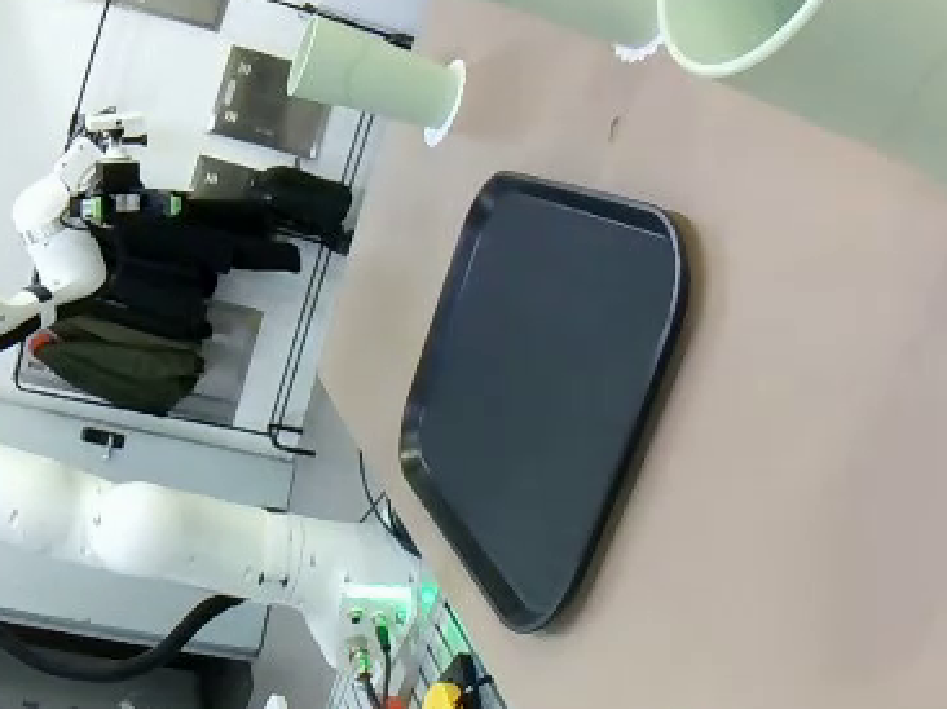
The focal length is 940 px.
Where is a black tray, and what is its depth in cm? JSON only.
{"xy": [562, 304], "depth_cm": 60.1}
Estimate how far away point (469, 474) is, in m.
0.691
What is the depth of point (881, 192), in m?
0.347
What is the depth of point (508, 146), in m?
0.736
